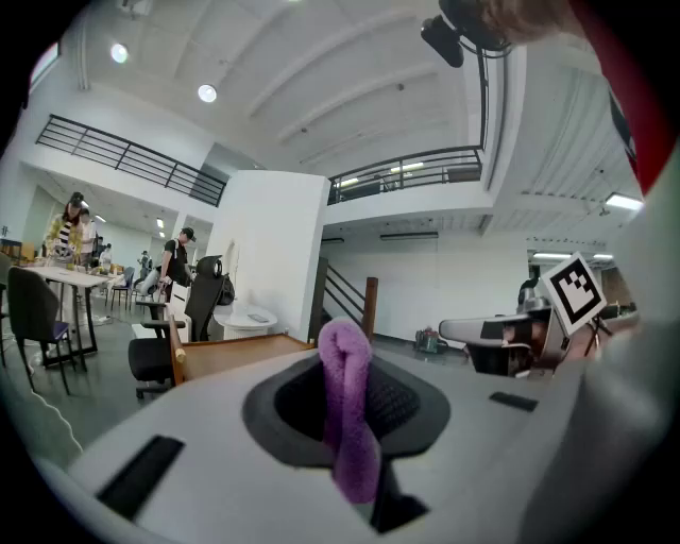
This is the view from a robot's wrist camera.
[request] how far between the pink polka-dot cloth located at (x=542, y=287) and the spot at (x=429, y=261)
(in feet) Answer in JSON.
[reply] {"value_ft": null}
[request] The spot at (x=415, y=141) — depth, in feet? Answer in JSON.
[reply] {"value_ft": 10.7}
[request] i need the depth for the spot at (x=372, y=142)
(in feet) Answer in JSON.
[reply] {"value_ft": 12.7}
